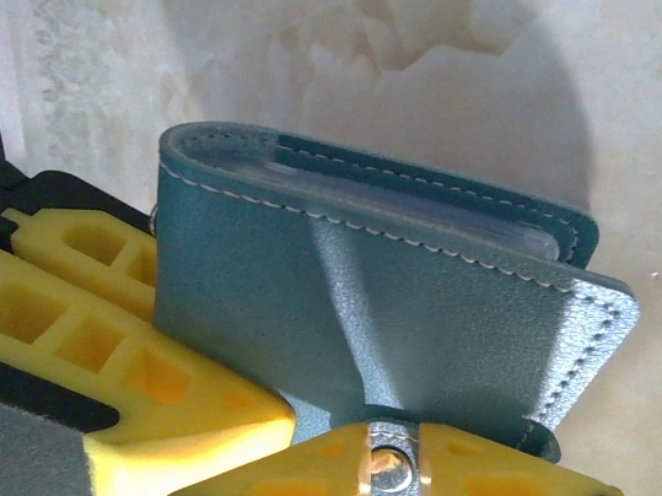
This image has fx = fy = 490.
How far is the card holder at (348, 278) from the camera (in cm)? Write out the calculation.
True size ≈ 7.4 cm
Opposite edges: (159, 252), (602, 364)
Size in pixels = √((602 − 159)² + (364 − 252)²) = 457 px
Depth = focal length × true size / size in pixels = 490 × 7.4 / 457 = 7.9 cm
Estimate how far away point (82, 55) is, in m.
0.293
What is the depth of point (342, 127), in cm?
13.1
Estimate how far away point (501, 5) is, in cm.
9.2
